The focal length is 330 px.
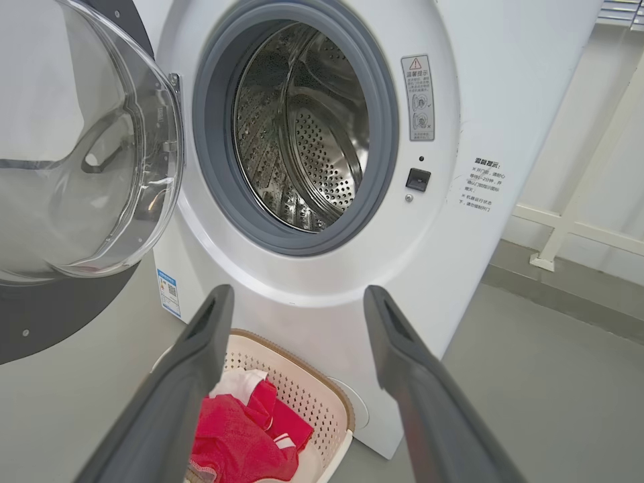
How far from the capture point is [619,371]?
2.841ft

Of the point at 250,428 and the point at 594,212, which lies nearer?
the point at 250,428

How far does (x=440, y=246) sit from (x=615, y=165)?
38.06 inches

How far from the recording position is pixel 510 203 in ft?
1.055

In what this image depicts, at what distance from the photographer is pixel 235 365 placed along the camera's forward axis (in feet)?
1.931

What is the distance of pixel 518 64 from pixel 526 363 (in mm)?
769

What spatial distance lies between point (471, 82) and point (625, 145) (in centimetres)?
97.7

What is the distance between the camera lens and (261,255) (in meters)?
0.541

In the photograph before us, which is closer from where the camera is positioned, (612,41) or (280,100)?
(280,100)

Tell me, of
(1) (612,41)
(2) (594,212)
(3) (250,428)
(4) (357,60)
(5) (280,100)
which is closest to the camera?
(4) (357,60)

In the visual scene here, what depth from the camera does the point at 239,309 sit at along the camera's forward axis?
0.584 meters

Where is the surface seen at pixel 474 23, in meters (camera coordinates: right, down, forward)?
(0.126, -0.182, 0.284)

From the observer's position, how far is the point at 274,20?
0.383m

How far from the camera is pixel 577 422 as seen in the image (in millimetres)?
695

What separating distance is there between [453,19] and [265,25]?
231 mm

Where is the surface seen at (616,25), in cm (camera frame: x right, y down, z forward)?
(74.7, -54.8, 87.2)

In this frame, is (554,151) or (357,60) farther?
(554,151)

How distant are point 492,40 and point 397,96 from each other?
3.72 inches

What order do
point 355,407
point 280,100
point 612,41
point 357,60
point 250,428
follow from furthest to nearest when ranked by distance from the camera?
point 612,41
point 280,100
point 355,407
point 250,428
point 357,60

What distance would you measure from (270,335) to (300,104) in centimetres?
50.8

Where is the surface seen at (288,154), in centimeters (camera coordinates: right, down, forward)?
(-8.5, -21.0, 79.5)

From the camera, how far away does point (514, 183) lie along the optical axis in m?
0.313

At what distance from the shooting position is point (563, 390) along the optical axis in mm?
773
